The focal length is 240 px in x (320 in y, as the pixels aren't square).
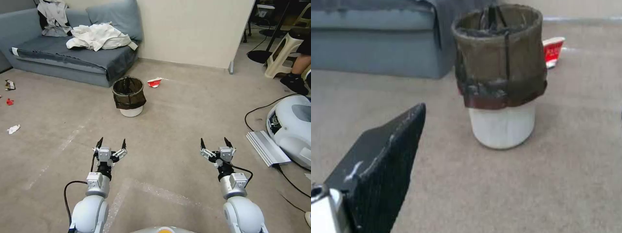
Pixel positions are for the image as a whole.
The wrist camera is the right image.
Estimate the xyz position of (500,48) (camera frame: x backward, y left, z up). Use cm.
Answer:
(-52.2, -7.5, 11.1)

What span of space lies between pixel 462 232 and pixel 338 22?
984 mm

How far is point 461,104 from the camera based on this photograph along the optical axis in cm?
87.3

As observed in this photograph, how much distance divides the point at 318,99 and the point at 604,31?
1382mm

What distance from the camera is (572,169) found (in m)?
0.558

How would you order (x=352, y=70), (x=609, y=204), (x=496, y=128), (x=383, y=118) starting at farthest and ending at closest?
(x=352, y=70) → (x=383, y=118) → (x=496, y=128) → (x=609, y=204)

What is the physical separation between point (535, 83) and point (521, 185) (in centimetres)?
19.1

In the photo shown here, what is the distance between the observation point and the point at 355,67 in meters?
1.234

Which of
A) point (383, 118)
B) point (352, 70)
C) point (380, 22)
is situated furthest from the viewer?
point (352, 70)

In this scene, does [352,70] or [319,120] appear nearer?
[319,120]

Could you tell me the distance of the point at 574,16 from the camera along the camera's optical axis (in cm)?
141.0

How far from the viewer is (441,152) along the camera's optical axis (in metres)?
0.690

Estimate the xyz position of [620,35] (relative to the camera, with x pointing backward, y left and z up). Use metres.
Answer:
(-1.134, -0.791, 0.313)

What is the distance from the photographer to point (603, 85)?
81.6 cm

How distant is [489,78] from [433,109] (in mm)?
364

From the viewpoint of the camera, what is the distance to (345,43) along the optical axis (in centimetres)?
119.2

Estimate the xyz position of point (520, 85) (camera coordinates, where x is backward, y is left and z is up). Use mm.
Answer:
(-562, -129, 54)

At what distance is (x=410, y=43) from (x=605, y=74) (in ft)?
2.601

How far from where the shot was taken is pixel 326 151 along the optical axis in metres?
0.783

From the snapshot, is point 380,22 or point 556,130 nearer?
point 556,130

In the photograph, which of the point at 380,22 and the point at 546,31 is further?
the point at 546,31

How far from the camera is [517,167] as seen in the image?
1.956 feet

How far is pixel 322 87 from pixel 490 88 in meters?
0.912
